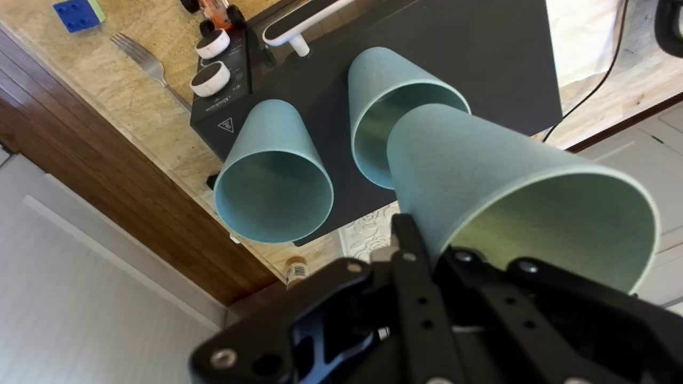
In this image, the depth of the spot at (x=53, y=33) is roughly 50.0 cm.
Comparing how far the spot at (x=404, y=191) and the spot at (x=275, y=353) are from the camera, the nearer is the spot at (x=275, y=353).
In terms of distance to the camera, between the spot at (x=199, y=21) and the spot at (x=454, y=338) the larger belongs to the spot at (x=199, y=21).
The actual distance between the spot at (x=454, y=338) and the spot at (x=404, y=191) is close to 10.2 cm.
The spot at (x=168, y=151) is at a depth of 62.1 cm.
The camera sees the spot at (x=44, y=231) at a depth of 148.3 cm.
